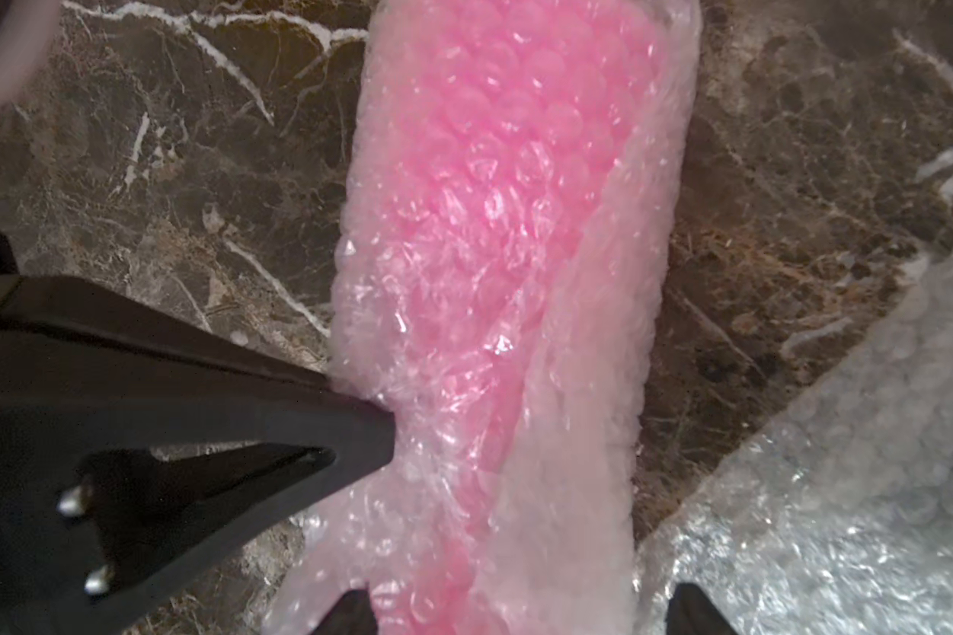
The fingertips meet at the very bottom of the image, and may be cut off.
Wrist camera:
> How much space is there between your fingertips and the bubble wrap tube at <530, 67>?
11.8 cm
